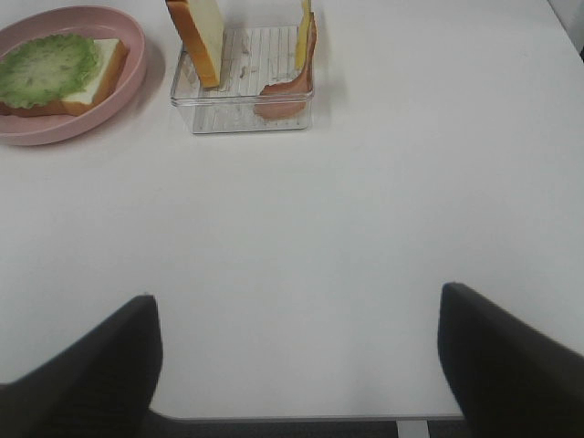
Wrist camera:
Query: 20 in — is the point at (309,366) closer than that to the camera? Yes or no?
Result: yes
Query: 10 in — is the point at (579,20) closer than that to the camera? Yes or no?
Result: no
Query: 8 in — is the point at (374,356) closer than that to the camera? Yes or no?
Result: no
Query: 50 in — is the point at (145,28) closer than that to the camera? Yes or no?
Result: yes
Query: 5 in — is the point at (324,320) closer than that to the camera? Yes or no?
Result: no
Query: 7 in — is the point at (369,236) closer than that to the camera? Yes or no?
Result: no
